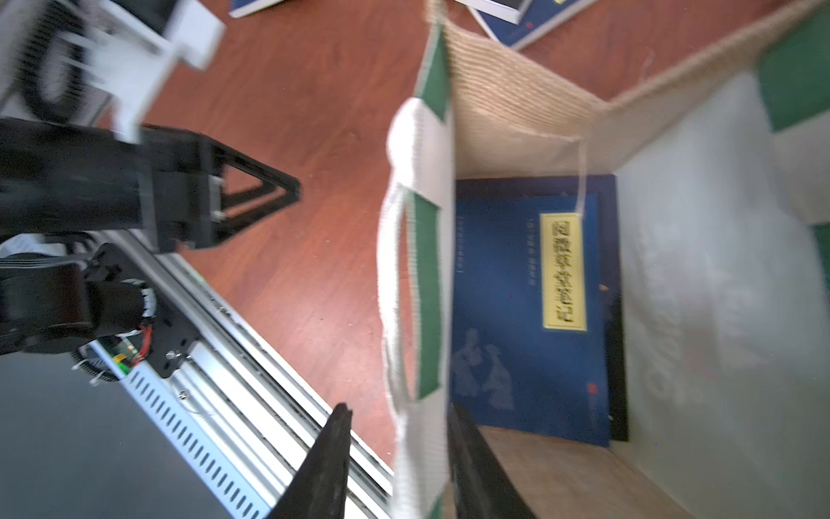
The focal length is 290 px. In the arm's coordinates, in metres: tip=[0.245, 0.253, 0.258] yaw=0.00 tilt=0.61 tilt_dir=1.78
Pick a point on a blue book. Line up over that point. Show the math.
Blue book: at (528, 381)
Going straight down, the gripper lands at: (407, 423)
Offset right in the picture: about 0.079 m
Offset up in the picture: about -0.023 m (as if seen from straight overhead; perspective puts the point's pixel above the landing spot)
Picture right, in the arm's axes = (cos(yaw), sin(yaw)) = (cos(0.00), sin(0.00)) = (1.000, 0.000)
Picture up, in the arm's axes = (-sin(yaw), cos(yaw)) = (0.000, 1.000)
Move = offset right * picture right + offset up * picture up = 0.079 * (1.000, 0.000) + (-0.023) * (0.000, 1.000) = (0.079, -0.023) m
Target = tip + move = (0.245, 0.253) + (0.079, -0.023) = (0.324, 0.230) m
Length of the move = sqrt(0.079^2 + (-0.023)^2) = 0.082 m
Lined up before the move (within 0.02 m)? 0.082 >= 0.02, so no
